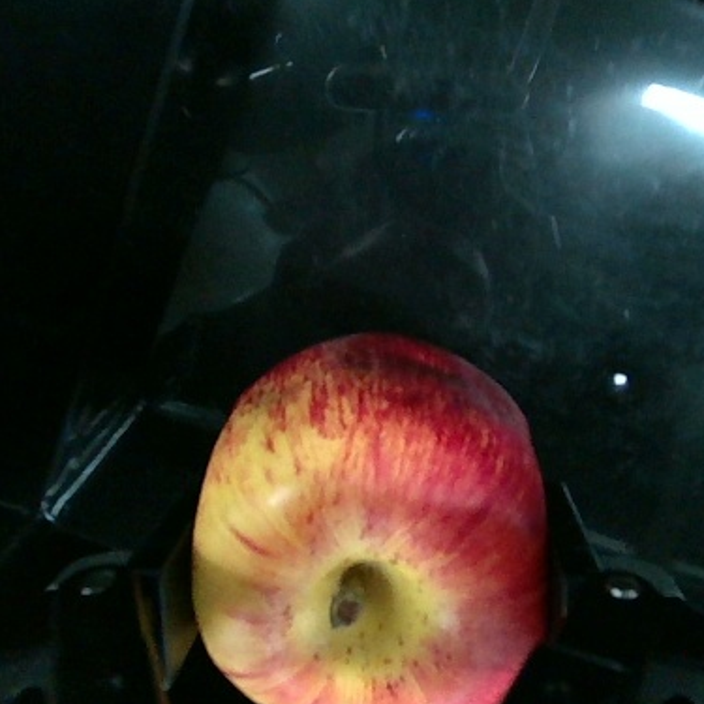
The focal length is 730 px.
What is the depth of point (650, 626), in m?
0.11
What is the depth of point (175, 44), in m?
0.17
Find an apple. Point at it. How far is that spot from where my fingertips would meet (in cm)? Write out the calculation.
Where the fingertips would meet: at (377, 542), depth ≈ 16.4 cm
Apple: at (368, 558), depth ≈ 11.9 cm
Forward = object depth − fingertip depth = 11.9 − 16.4 = -4.5 cm
Right of the fingertips ≈ 0.1 cm
Down from the fingertips ≈ -1.4 cm
Total distance = √(forward² + right² + down²) = √((-4.5)² + 0.1² + (-1.4)²) = 4.7 cm
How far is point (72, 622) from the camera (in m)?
0.10
